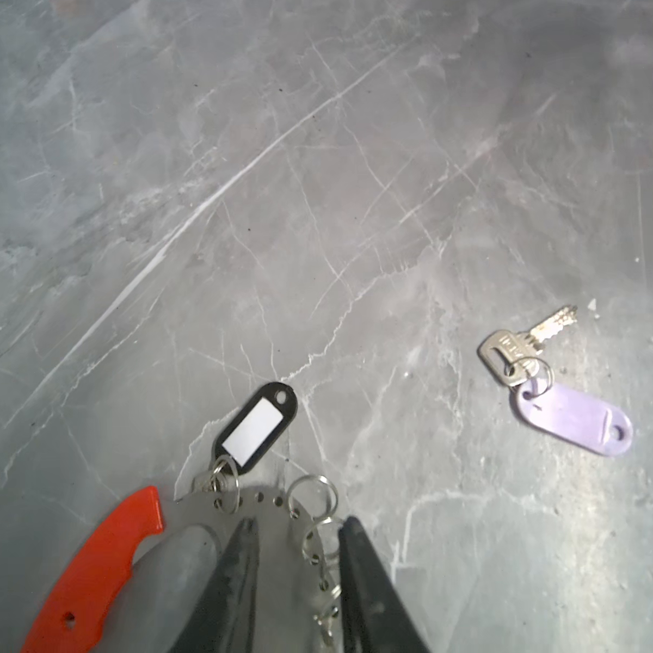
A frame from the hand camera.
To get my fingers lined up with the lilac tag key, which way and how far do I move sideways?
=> My estimate is 12.3 centimetres to the right.
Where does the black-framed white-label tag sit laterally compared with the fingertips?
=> 1.7 centimetres to the left or so.
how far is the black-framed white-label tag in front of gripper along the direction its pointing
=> I'd say 8.2 centimetres.
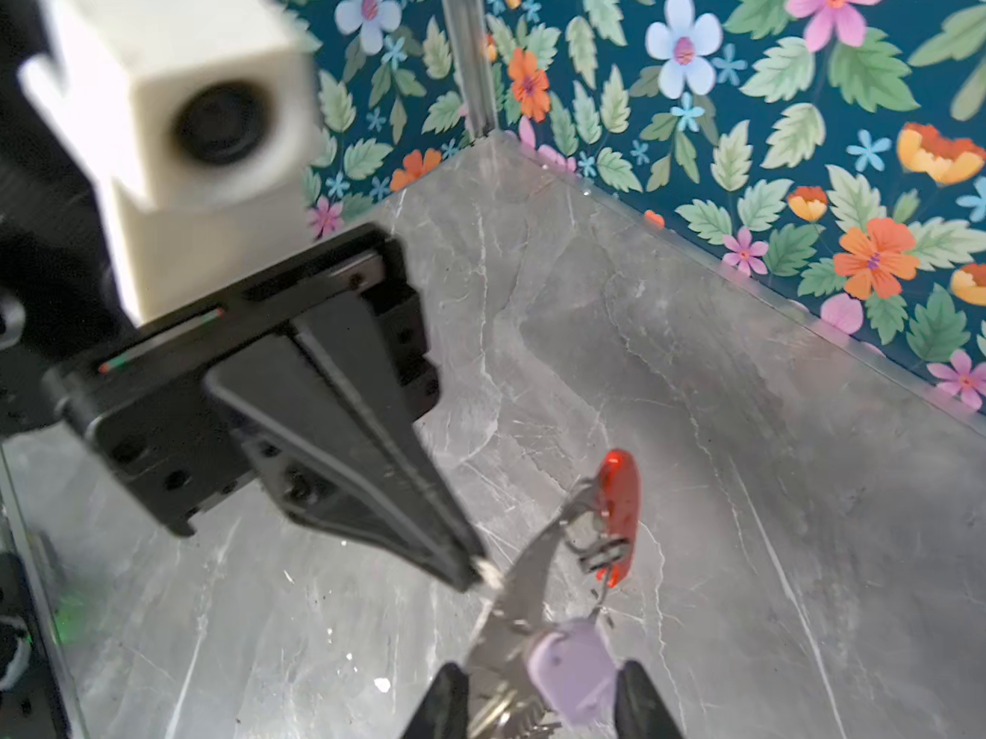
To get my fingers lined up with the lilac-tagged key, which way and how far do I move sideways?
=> My estimate is 0.8 centimetres to the right.
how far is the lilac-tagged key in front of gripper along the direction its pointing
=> I'd say 0.9 centimetres.
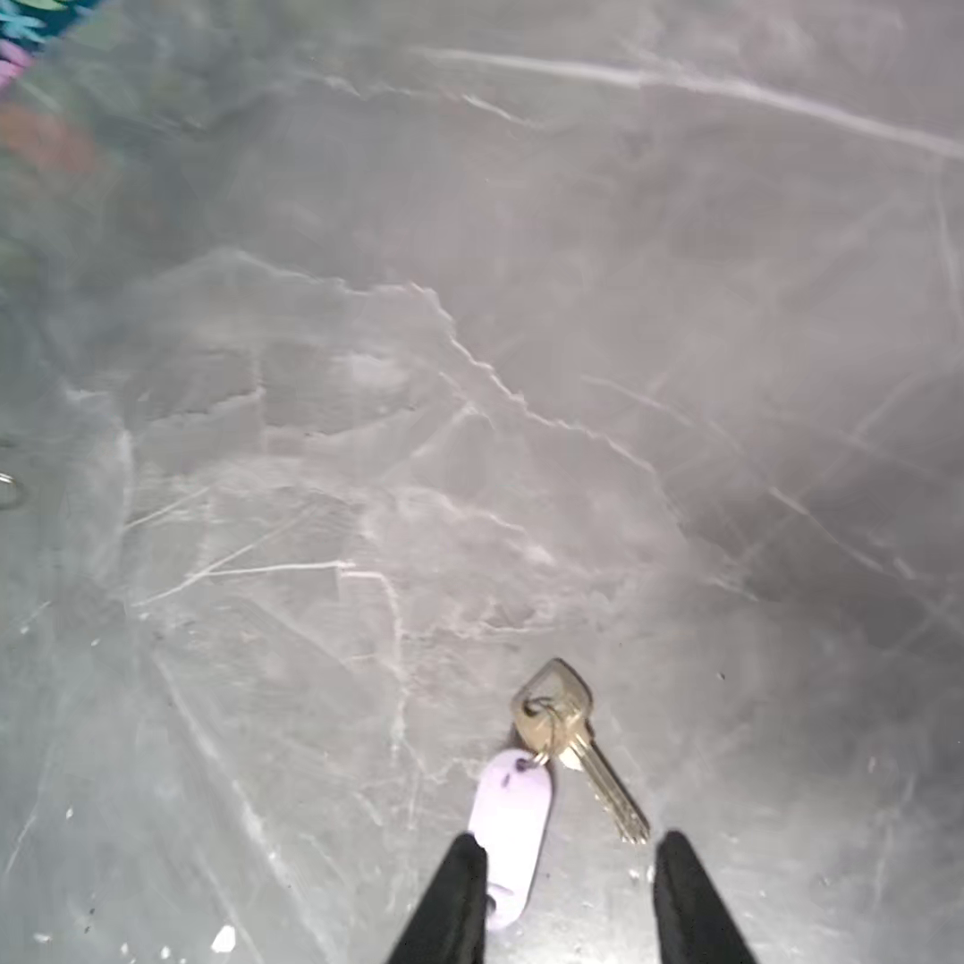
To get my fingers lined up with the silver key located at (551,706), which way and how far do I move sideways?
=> My estimate is 0.2 centimetres to the left.
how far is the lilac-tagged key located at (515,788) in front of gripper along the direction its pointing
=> I'd say 6.6 centimetres.
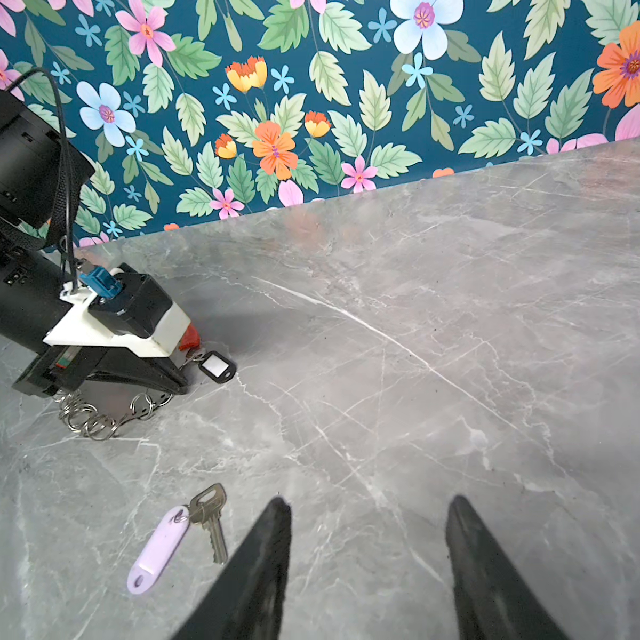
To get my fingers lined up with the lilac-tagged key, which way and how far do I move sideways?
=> My estimate is 13.0 centimetres to the left.
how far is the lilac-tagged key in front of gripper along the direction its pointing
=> I'd say 9.0 centimetres.
